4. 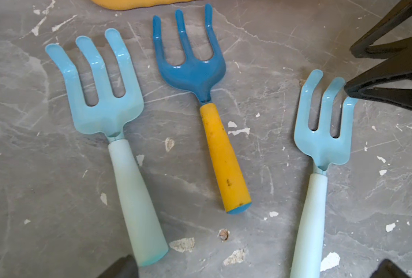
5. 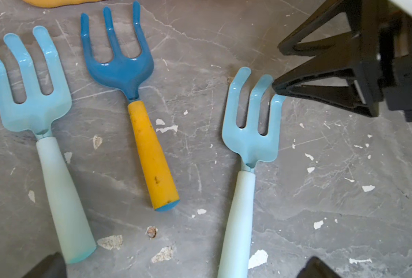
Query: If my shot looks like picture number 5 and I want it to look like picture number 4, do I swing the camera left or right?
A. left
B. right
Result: A. left
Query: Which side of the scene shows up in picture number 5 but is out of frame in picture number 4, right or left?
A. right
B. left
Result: A. right
